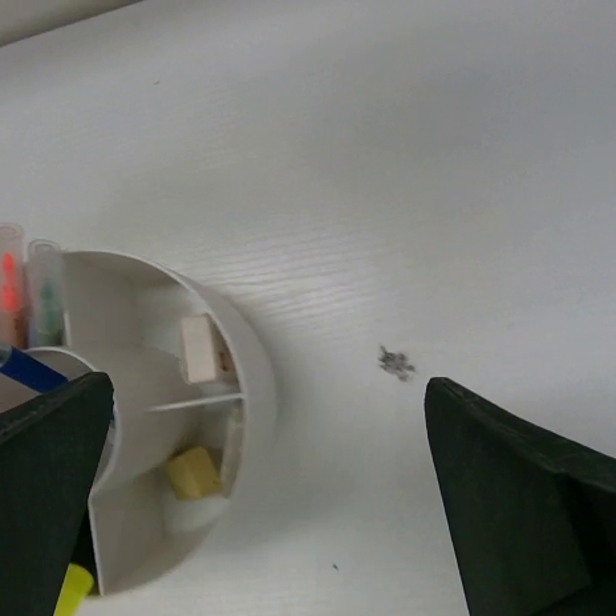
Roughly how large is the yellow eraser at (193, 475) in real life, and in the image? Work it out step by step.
Actual span ≈ 2.3 cm
Opposite edges: (184, 453), (202, 497)
Apparent span = sqrt((202 - 184)^2 + (497 - 453)^2) = 48 px
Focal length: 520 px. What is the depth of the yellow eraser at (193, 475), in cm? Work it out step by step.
Distance = focal length * actual span / apparent span = 520 * 2.3 / 48 = 24.9 cm
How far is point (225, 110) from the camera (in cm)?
30.6
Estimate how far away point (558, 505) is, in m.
0.077
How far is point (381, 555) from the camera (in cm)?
27.9
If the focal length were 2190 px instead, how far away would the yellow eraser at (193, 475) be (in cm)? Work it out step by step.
Distance = focal length * actual span / apparent span = 2190 * 2.3 / 48 = 104.9 cm
